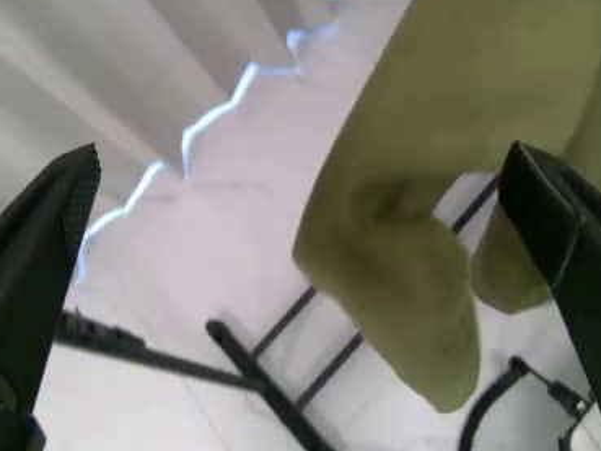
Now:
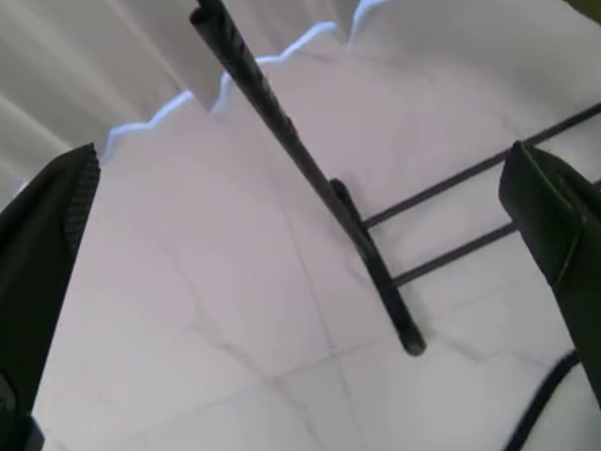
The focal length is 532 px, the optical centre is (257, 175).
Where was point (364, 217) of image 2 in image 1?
[249, 349]
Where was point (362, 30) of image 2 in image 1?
[193, 159]
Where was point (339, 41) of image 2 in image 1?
[176, 176]
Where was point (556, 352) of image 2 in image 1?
[456, 424]
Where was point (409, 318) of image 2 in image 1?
[320, 439]
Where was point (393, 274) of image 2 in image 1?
[293, 398]
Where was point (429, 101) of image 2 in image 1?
[272, 213]
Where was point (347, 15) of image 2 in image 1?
[175, 151]
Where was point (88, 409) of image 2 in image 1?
out of view
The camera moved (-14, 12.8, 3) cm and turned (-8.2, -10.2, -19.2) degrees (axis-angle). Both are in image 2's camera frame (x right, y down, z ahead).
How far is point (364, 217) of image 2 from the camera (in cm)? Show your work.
In image 1: (249, 349)
Lens distortion: small
With the camera's turn undone = (249, 349) rotated by (8.2, 10.2, 19.2) degrees = (298, 273)
Disparity in x = 298 - 364 = -66 px
Pixels from centre = 298 - 257 = 41 px
Depth = (focal length * move right - pixels from centre * move ahead) / disparity = (532 * (-14) - 41 * 3) / (-66) = (-7448 - 123) / (-66) = -7571 / (-66) = 114.7 cm
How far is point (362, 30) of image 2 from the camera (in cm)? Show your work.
In image 1: (193, 159)
Lens distortion: small
With the camera's turn undone = (193, 159) rotated by (8.2, 10.2, 19.2) degrees = (308, 79)
Disparity in x = 308 - 362 = -54 px
Pixels from centre = 308 - 257 = 51 px
Depth = (focal length * move right - pixels from centre * move ahead) / disparity = (532 * (-14) - 51 * 3) / (-54) = (-7448 - 153) / (-54) = -7601 / (-54) = 140.8 cm
